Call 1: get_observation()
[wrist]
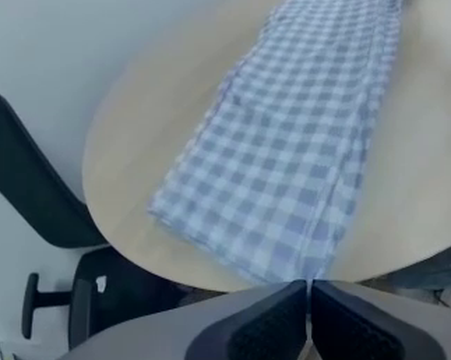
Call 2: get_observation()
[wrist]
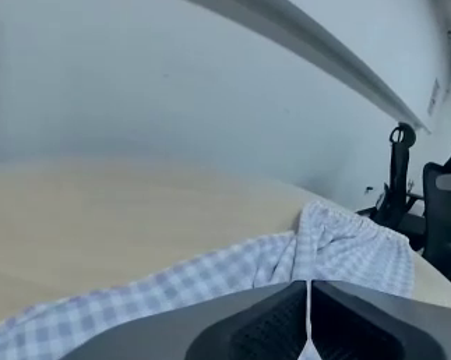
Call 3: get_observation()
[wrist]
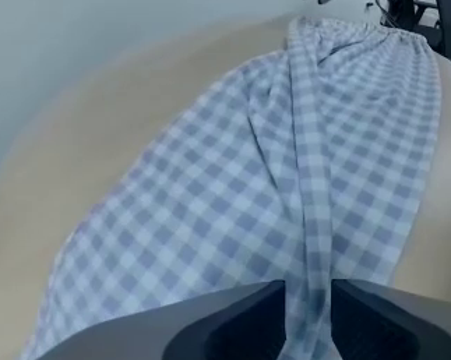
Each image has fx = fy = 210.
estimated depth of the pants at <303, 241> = 122 millimeters.
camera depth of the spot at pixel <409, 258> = 94 millimeters.
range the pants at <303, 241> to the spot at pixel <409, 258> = 72 millimeters.
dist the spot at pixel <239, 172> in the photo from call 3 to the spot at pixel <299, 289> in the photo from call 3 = 96 millimeters.
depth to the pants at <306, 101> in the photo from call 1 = 162 millimeters.
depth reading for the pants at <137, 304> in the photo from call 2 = 199 millimeters.
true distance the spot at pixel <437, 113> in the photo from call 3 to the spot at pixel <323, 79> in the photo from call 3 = 136 millimeters.
